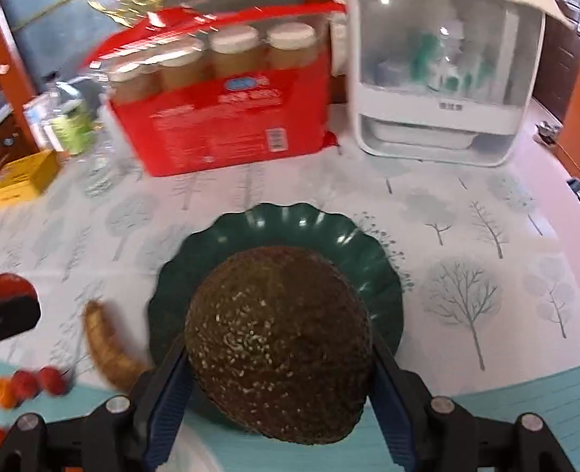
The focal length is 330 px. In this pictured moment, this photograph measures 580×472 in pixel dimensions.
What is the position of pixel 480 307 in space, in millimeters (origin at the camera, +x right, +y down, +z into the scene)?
(195, 70, 287)

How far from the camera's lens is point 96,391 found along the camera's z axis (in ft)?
0.857

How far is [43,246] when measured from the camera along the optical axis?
404 mm

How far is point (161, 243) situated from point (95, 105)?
1.214 feet

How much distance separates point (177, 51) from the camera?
0.326 meters

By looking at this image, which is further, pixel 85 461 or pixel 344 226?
pixel 344 226

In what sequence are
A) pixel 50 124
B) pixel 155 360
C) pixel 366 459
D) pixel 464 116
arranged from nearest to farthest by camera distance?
pixel 366 459 < pixel 155 360 < pixel 464 116 < pixel 50 124

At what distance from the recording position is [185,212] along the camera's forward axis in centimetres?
41.4

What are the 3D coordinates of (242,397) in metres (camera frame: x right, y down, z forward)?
(-0.013, 0.045, 0.083)

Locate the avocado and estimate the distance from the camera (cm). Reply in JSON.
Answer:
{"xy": [278, 347], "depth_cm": 8.2}

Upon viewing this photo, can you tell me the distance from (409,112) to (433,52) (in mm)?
87

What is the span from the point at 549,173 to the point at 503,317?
31.4 cm

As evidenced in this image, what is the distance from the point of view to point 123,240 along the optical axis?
39.3 centimetres

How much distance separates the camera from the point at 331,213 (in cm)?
34.9

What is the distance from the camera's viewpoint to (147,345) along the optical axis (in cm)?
29.3

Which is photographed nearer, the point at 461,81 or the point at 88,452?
the point at 88,452

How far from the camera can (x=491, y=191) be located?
391 millimetres

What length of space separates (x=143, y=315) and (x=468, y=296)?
1.121ft
